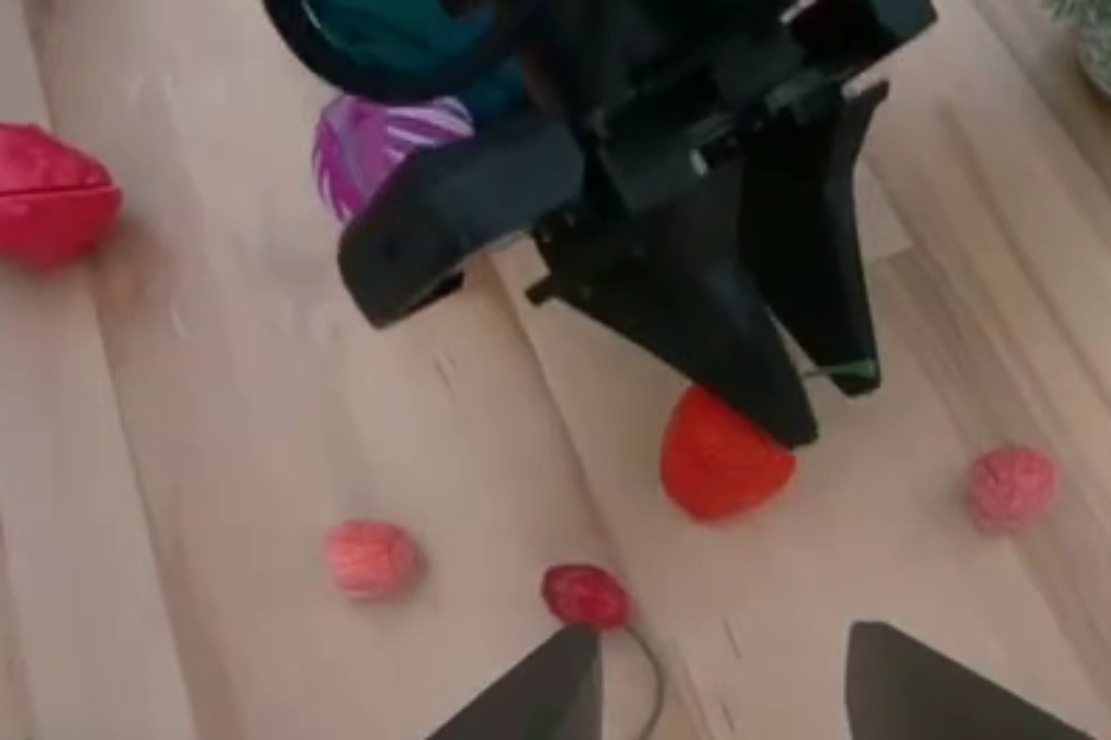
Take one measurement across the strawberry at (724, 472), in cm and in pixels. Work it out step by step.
Physical size ≈ 3.7 cm
Endpoints: (666, 429), (765, 502)
Apparent size = √((765 - 666)² + (502 - 429)²) = 123 px
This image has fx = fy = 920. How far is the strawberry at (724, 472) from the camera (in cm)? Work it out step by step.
Depth = focal length · physical size / apparent size = 920 · 3.7 / 123 = 27.7 cm
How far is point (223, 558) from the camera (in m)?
0.295
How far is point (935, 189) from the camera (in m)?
0.324
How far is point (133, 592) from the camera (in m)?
0.293
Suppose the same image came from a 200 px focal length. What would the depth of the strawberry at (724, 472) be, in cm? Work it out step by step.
Depth = focal length · physical size / apparent size = 200 · 3.7 / 123 = 6.0 cm
